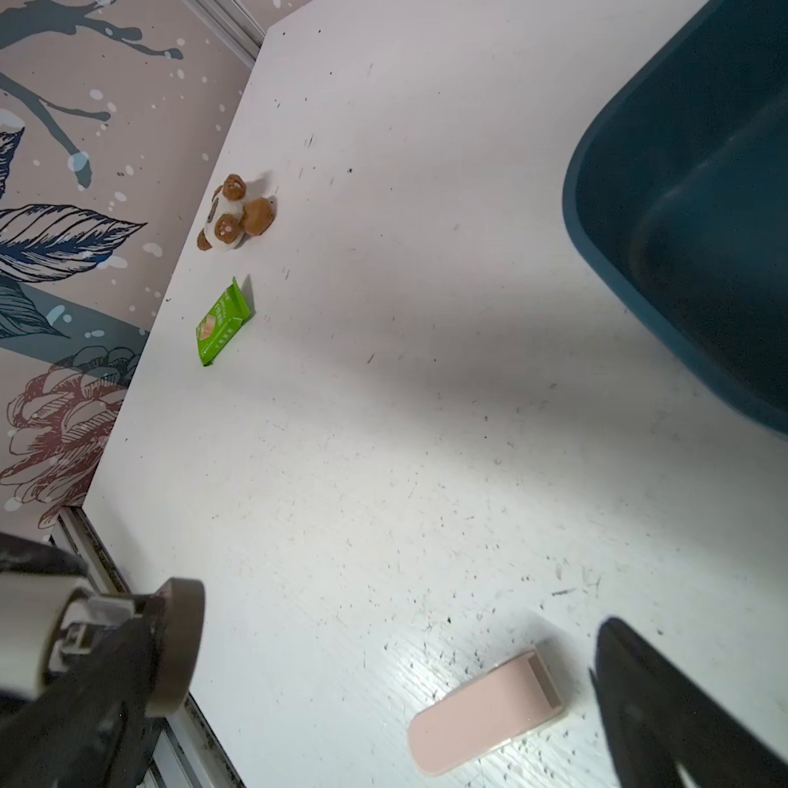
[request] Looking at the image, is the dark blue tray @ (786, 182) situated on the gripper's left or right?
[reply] right
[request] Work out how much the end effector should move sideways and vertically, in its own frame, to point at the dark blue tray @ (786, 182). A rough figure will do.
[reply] right: 18 cm and up: 8 cm
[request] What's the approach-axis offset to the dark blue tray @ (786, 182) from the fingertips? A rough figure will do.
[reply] 15 cm
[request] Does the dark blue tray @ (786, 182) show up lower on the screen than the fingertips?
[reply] no
